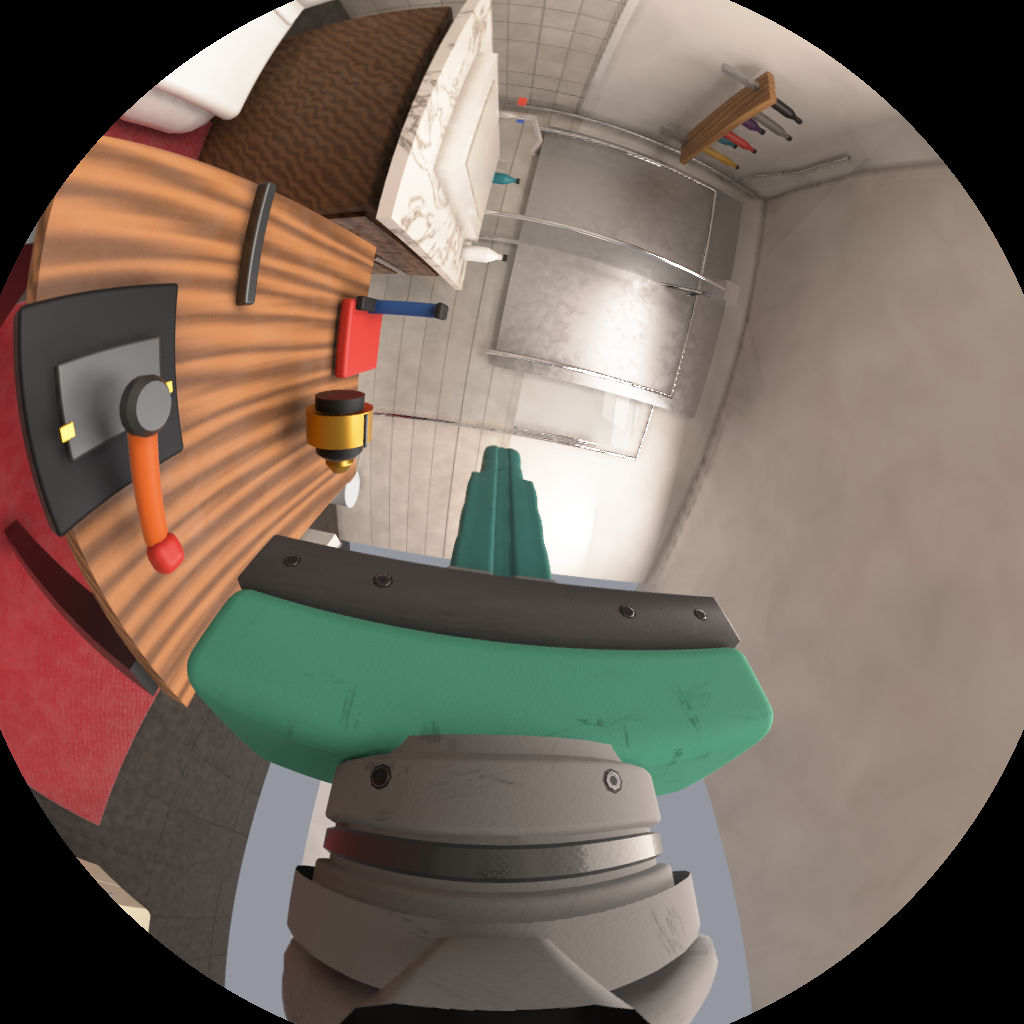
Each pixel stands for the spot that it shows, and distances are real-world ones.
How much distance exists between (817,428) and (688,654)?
6.413ft

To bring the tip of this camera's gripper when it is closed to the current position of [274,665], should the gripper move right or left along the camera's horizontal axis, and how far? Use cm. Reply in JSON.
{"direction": "left", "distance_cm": 3.4}

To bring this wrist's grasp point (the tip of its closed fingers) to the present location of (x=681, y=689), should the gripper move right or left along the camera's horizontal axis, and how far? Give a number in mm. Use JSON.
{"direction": "right", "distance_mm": 43}

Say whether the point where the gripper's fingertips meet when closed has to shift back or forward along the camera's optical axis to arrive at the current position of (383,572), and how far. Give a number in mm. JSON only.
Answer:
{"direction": "back", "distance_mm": 133}

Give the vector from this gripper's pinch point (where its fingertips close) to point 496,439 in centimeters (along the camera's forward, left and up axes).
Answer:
(195.9, 9.4, 44.7)

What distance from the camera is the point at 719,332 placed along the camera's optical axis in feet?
5.817

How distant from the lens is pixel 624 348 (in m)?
1.808

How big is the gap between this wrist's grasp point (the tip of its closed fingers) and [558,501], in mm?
2224

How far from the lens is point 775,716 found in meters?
1.110

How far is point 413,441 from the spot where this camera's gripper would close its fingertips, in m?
2.101

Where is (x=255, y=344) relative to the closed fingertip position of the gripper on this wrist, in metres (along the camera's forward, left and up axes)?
(0.063, 0.284, 0.162)

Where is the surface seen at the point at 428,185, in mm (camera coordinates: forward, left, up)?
(536, 209, 818)

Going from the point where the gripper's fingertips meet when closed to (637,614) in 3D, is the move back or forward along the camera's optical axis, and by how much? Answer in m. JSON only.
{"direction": "back", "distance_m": 0.129}

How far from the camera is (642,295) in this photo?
1.634 metres

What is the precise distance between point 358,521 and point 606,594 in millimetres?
2669

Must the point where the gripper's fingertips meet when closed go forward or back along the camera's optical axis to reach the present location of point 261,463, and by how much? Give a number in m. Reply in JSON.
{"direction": "forward", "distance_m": 0.137}

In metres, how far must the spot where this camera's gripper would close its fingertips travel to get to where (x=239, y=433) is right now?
0.318

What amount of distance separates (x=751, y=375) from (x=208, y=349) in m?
2.524

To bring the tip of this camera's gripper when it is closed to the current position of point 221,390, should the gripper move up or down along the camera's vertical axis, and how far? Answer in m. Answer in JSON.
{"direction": "up", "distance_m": 0.096}

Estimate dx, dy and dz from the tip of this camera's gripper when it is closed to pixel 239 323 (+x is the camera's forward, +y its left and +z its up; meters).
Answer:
(0.023, 0.279, 0.169)
